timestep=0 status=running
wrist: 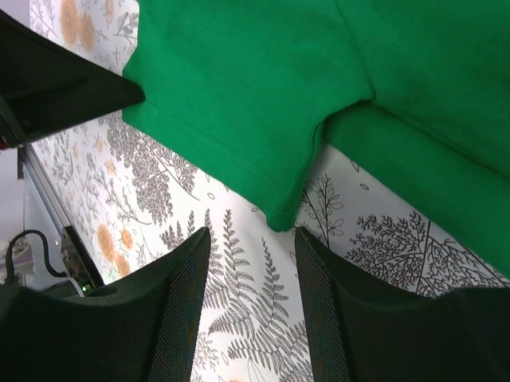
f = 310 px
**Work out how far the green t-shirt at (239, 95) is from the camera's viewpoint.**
About 157 mm

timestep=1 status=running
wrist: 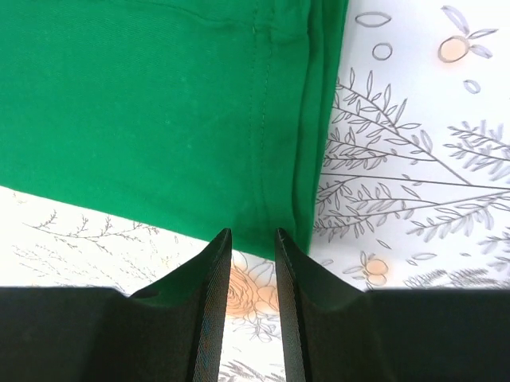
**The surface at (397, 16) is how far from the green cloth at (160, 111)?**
About 103 mm

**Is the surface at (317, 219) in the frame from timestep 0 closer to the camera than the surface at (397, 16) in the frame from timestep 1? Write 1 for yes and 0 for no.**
0

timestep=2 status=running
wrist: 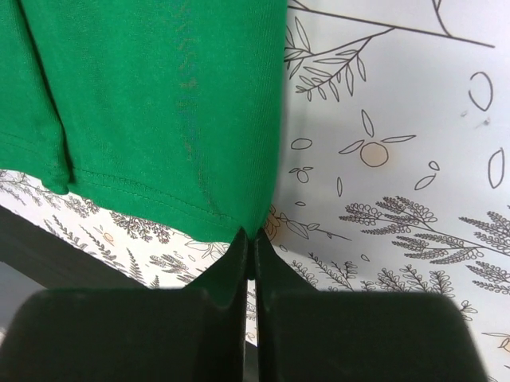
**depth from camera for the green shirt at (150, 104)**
About 131 mm

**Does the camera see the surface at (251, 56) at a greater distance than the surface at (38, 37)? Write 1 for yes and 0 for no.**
0

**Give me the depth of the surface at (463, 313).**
About 127 mm

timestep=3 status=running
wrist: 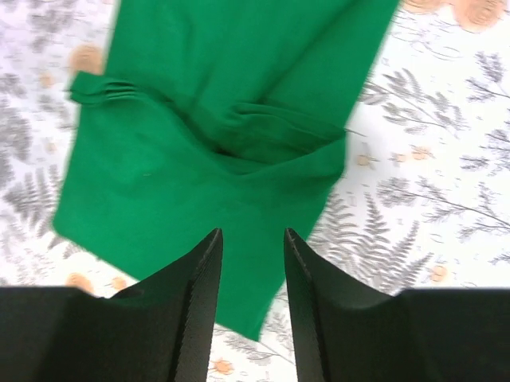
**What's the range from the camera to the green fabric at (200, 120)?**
About 259 mm

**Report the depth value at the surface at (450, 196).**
About 232 mm

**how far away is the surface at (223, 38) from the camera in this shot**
About 246 mm

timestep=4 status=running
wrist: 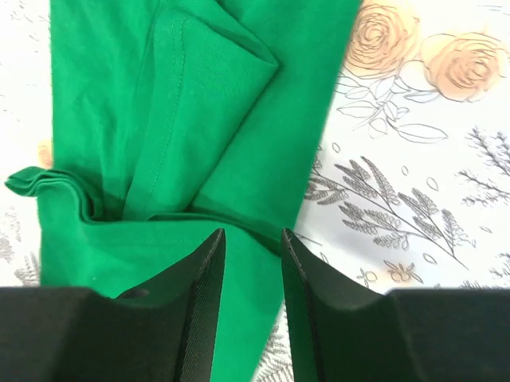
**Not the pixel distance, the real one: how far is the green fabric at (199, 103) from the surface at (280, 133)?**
About 47 mm

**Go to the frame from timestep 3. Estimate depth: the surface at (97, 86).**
About 271 mm

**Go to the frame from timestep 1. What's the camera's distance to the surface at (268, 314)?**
About 190 mm

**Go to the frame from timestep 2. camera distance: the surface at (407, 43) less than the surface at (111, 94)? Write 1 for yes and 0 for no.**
1

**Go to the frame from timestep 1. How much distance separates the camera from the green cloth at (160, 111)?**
About 146 mm

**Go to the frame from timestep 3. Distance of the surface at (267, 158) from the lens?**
About 253 mm

